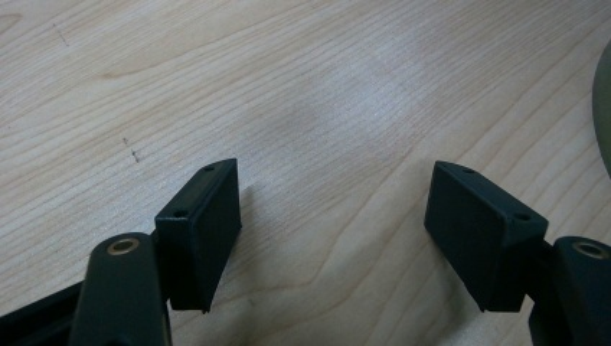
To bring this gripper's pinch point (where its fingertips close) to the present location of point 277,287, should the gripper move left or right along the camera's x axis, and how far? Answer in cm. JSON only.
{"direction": "left", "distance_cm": 1.8}

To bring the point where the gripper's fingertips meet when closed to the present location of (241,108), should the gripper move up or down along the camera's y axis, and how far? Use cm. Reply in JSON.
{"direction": "up", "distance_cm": 3.2}

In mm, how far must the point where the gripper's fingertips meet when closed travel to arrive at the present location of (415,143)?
36

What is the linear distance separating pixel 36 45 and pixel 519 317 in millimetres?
204

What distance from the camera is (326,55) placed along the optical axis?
0.419 ft

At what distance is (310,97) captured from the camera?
4.78 inches

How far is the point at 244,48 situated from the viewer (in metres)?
0.13

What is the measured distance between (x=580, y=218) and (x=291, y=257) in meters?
0.10

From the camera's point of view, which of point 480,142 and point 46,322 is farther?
point 480,142

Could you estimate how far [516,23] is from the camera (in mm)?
133

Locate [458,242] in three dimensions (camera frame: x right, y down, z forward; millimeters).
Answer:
(39, 18, 79)

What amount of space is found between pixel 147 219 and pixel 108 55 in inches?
2.90

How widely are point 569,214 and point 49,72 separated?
0.665 ft

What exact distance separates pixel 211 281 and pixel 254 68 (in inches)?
3.41

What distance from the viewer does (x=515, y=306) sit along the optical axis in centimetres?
6.9

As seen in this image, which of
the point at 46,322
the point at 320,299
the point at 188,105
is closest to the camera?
the point at 46,322

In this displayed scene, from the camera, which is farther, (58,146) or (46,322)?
(58,146)

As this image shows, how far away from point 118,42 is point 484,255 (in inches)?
5.99

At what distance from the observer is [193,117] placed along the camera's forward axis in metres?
0.12

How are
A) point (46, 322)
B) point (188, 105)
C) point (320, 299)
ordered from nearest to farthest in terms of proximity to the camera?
point (46, 322) < point (320, 299) < point (188, 105)

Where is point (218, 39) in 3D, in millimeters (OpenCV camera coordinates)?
(-37, -56, 131)

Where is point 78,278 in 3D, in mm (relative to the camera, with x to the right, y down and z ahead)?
(-73, 34, 100)

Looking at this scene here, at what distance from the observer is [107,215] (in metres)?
0.11

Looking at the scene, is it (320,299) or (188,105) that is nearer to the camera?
(320,299)

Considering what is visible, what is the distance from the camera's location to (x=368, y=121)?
11.8 centimetres

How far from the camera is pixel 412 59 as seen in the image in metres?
0.13

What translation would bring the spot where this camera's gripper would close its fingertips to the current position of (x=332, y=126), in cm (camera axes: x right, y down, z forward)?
(0.0, -2.5, 0.4)
